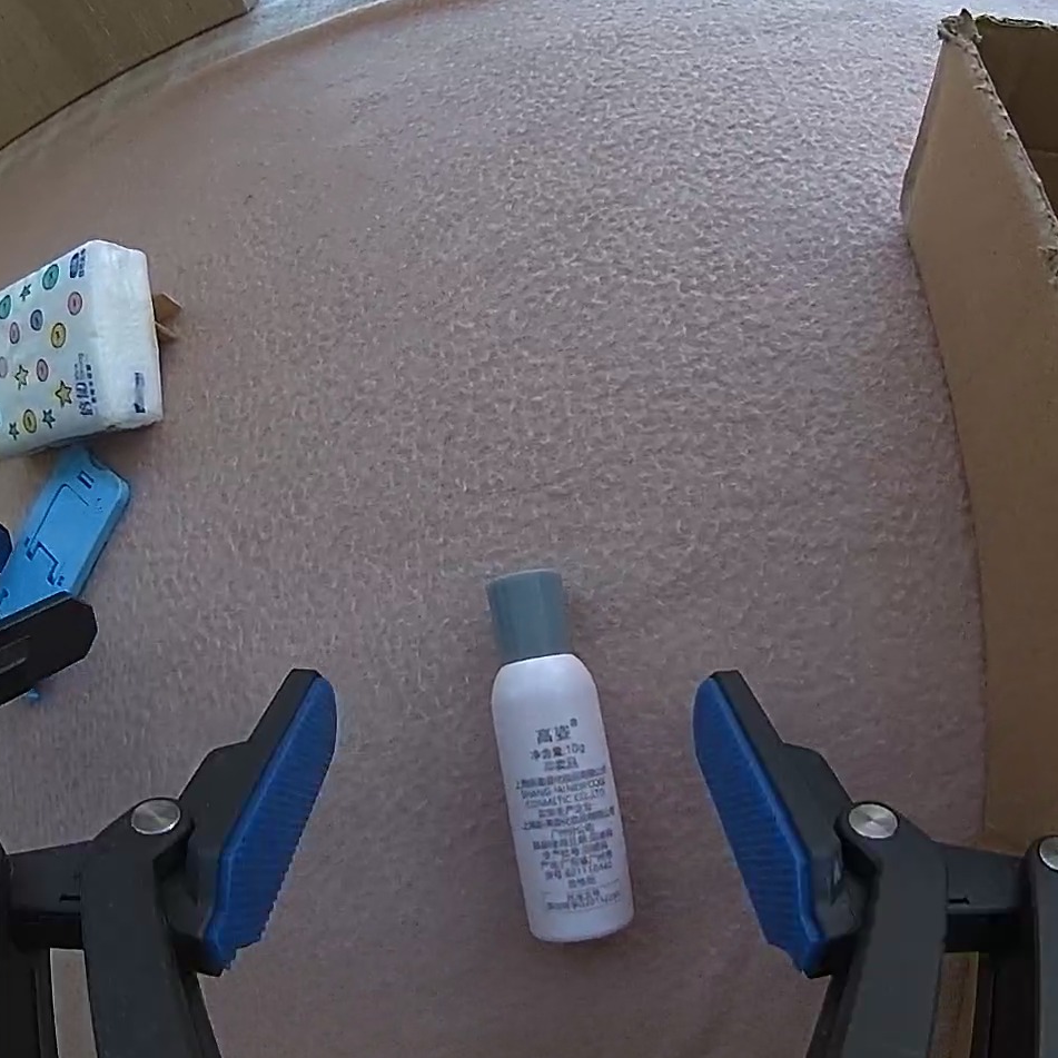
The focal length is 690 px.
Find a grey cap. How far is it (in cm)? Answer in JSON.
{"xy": [530, 616], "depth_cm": 12.8}
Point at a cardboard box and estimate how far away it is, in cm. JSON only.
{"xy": [1021, 356], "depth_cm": 9.0}
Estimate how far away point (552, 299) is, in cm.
16.3
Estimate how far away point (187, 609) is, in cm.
16.5
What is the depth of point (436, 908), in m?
0.131
